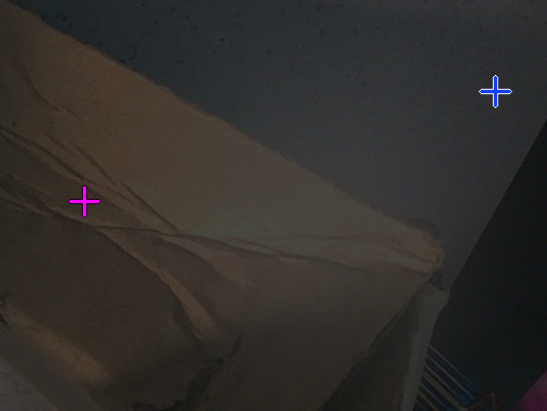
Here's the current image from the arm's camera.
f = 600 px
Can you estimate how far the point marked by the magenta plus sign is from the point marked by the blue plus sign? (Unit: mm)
406
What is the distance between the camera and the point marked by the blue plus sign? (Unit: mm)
450
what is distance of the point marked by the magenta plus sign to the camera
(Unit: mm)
103
